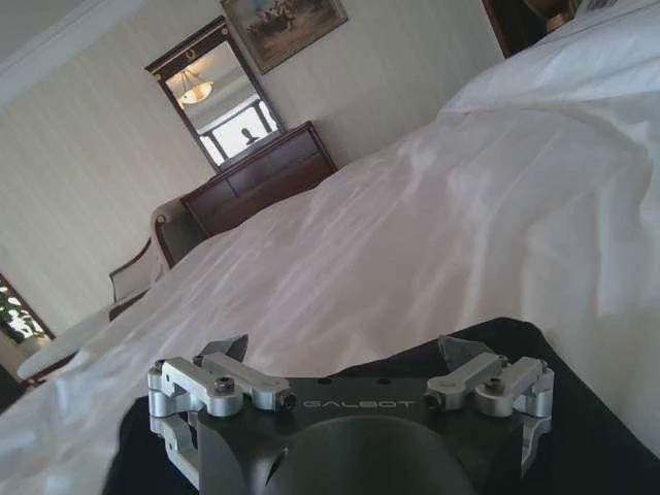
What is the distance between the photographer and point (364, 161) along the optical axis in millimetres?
1345

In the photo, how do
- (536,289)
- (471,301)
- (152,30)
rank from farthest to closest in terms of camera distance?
(152,30), (471,301), (536,289)

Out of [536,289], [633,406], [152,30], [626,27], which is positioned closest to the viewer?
[633,406]

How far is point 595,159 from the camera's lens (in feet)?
1.365

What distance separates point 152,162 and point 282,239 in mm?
3046

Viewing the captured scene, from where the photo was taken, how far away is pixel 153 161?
347.4 centimetres

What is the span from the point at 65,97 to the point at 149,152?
78.5 centimetres

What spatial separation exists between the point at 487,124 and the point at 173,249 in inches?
104.07

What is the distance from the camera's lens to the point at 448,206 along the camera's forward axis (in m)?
0.543

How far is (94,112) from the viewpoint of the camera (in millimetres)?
3359

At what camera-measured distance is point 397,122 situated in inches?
132.07

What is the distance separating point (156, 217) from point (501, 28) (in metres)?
2.915

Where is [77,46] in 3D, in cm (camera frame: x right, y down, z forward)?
(-196.8, -162.4, 318.4)

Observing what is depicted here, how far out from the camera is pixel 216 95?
10.732ft

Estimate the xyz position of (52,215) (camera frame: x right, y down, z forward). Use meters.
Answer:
(-2.472, -0.322, 3.625)

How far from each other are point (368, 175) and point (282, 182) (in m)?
2.068

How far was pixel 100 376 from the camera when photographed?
2.227 ft

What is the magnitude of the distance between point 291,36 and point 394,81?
89.3 cm

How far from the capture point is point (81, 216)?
3627 mm

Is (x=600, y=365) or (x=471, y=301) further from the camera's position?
(x=471, y=301)

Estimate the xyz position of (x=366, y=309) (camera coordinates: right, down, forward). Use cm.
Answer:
(4.2, 6.0, 40.6)

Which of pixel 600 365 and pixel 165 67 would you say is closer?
pixel 600 365

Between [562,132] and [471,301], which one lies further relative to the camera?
[562,132]
